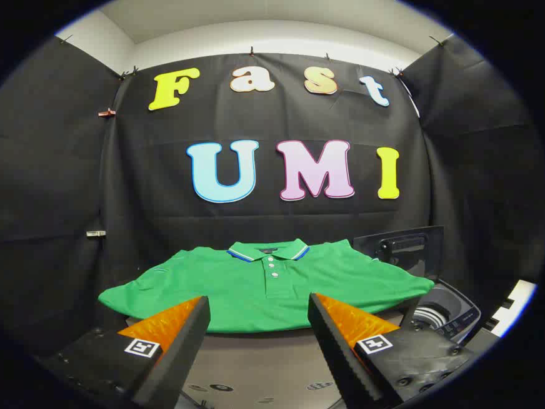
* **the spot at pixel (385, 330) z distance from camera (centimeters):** 7.6
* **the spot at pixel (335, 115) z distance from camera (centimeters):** 90.9
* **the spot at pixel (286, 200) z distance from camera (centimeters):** 88.7
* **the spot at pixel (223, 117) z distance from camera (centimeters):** 83.7
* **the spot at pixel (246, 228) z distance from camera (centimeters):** 86.1
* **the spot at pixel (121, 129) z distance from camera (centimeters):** 75.8
